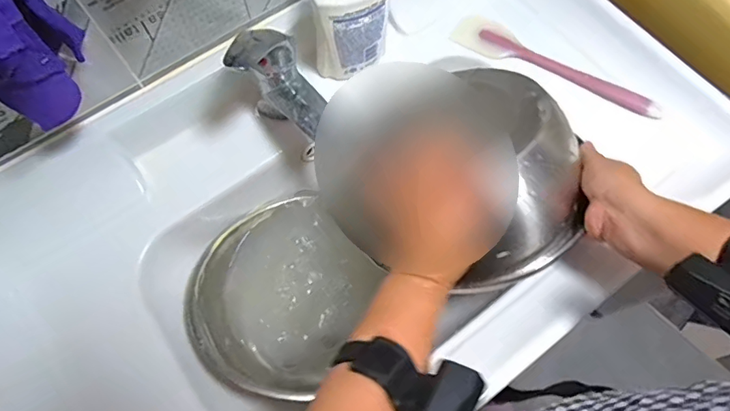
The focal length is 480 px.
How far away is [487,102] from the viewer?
518mm

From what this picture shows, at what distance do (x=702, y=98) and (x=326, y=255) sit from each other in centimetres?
47.0

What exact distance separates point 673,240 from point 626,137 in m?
0.258

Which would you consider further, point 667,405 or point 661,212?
point 661,212

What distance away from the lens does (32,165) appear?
0.514 metres

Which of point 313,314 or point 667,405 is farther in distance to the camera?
point 313,314

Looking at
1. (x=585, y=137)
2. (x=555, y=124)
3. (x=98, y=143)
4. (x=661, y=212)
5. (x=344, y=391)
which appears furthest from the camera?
(x=585, y=137)

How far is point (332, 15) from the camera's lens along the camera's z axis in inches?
19.98

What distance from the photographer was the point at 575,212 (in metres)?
0.474

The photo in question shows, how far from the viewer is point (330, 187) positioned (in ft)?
2.037

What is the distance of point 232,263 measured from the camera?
1.934ft

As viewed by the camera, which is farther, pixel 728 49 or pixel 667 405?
pixel 728 49

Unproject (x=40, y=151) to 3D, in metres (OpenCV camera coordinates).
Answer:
(-0.347, -0.058, 0.517)

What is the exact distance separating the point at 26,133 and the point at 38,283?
0.155 m

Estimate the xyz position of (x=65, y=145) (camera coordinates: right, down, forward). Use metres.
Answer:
(-0.325, -0.065, 0.524)

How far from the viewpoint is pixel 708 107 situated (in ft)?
1.783

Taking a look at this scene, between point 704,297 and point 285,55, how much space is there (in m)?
0.419

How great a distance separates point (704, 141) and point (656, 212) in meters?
0.222

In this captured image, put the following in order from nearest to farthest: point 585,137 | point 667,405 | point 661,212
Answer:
point 667,405 → point 661,212 → point 585,137

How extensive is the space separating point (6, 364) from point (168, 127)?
29.0 centimetres

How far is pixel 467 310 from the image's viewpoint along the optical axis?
51.9 cm

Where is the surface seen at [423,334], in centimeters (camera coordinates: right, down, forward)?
(4.5, 10.0, 37.5)

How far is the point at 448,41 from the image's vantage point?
645mm
